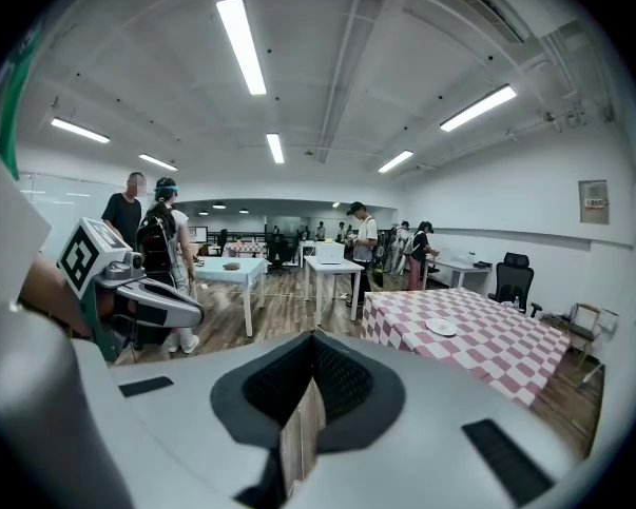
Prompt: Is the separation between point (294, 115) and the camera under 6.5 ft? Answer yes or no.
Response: No

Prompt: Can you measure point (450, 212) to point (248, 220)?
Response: 20.3 ft

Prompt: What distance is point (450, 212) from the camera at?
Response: 9.9 ft

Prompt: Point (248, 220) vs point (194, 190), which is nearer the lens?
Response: Point (194, 190)

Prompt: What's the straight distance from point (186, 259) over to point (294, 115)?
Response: 10.7 ft

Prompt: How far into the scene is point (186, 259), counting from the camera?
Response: 3.7 ft

